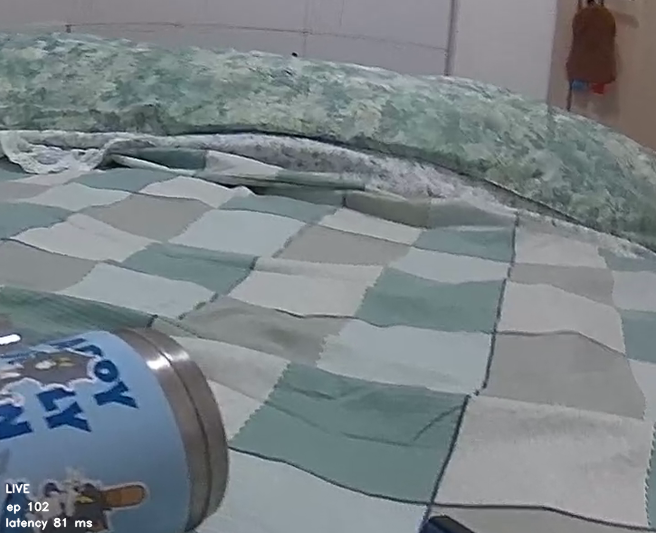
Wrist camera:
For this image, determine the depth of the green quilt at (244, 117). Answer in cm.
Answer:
86.4 cm
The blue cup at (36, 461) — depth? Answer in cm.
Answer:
16.7 cm
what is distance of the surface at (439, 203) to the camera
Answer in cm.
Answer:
76.0 cm
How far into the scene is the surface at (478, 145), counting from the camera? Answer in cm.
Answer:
81.3 cm
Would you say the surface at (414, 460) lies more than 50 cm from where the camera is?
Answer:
Nope
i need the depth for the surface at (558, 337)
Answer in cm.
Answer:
43.9 cm
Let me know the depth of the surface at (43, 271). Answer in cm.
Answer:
47.7 cm
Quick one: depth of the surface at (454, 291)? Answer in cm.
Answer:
52.1 cm
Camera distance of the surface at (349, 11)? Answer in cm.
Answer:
194.1 cm
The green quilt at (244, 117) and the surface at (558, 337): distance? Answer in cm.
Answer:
55.4 cm
